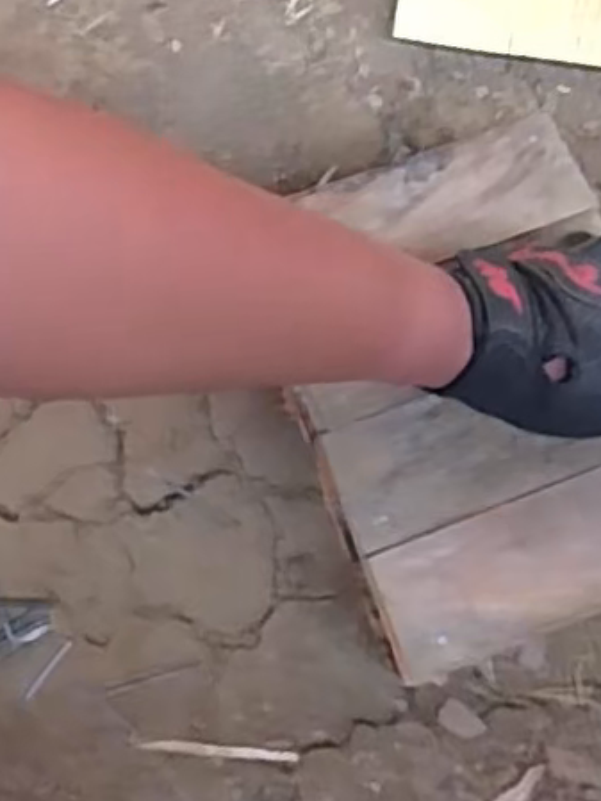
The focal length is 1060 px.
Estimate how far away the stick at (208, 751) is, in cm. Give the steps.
Edge pixels: (136, 744), (300, 759)
Physical size ~ 8.4 cm
Size in pixels = sqrt((300 - 136)**2 + (759 - 744)**2) = 165 px
Depth = focal length * physical size / size in pixels = 1060 * 8.4 / 165 = 54.0 cm
